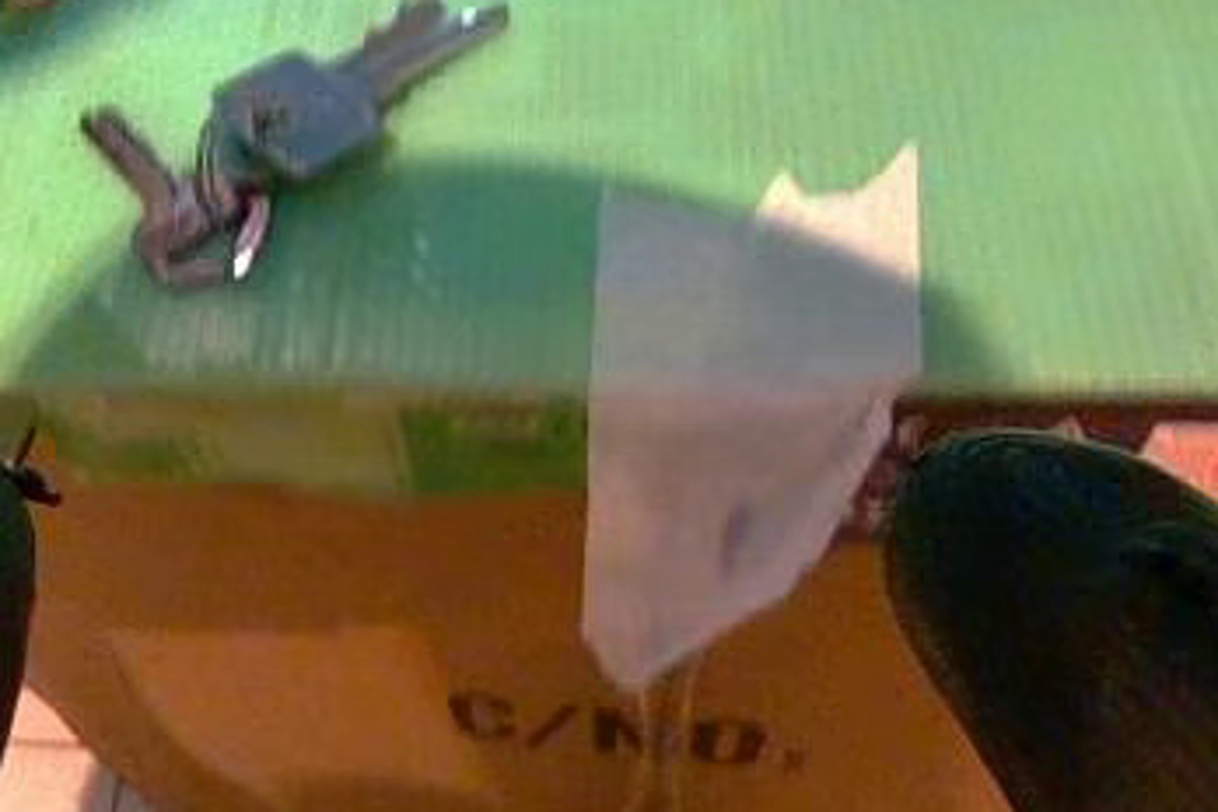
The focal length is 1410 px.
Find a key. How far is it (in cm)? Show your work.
Location: (295, 113)
Edge pixels: (207, 161), (507, 11)
Apparent span = sqrt((507 - 207)^2 + (161 - 11)^2) = 335 px
Actual span: about 5.4 cm
Distance from the camera = focal length * actual span / apparent span = 1410 * 5.4 / 335 = 22.7 cm
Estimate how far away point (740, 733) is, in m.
0.469
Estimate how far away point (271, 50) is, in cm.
22.6
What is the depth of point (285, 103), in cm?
21.4
